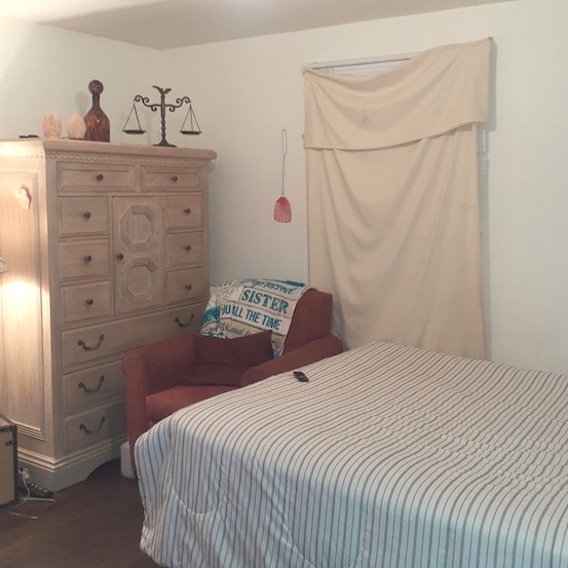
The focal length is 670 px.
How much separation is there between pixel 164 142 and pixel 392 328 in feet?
5.56

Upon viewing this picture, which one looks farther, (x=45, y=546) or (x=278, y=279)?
(x=278, y=279)

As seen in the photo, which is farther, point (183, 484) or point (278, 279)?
point (278, 279)

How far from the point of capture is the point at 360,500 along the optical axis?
1912 mm

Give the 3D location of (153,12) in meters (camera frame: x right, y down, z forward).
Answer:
(-0.66, -1.37, 3.40)

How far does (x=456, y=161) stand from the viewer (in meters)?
3.30

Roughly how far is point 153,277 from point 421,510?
235cm

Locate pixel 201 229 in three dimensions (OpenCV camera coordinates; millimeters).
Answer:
(-495, -329, 4066)

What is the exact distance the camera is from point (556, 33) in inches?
120

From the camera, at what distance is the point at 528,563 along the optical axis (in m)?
1.61

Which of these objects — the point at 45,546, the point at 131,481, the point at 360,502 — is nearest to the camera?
the point at 360,502

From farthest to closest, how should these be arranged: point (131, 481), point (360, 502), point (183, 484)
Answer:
point (131, 481) → point (183, 484) → point (360, 502)

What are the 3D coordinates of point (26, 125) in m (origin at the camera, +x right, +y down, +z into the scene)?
(-1.40, -0.86, 3.68)

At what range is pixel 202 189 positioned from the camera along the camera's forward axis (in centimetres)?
405

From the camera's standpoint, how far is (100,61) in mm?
4038

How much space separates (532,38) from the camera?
122 inches

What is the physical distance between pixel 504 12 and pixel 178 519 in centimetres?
266

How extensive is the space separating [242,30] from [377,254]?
1.50 m

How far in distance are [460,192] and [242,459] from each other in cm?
183

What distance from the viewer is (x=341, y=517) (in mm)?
1942

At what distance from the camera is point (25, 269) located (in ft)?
10.9

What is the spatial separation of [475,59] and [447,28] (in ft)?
0.85

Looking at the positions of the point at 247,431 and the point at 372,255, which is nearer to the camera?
the point at 247,431
